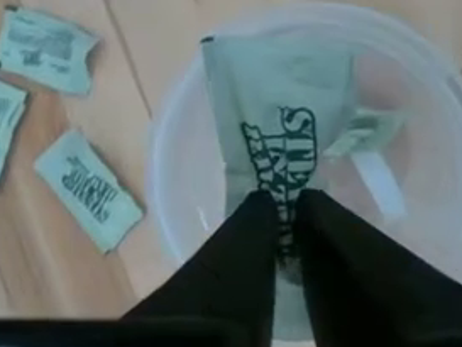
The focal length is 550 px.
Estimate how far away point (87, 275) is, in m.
0.285
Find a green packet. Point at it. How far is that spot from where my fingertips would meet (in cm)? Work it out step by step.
Where the fingertips would meet: at (293, 215), depth ≈ 11.0 cm
Green packet: at (71, 168), depth ≈ 28.0 cm
Ahead = object depth - fingertip depth = 28.0 - 11.0 = 17.0 cm
Right of the fingertips ≈ -9.7 cm
Down from the fingertips ≈ 0.6 cm
Total distance = sqrt(ahead^2 + right^2 + down^2) = sqrt(17.0^2 + (-9.7)^2 + 0.6^2) = 19.6 cm
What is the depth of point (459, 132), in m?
0.150
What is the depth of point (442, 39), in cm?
23.1
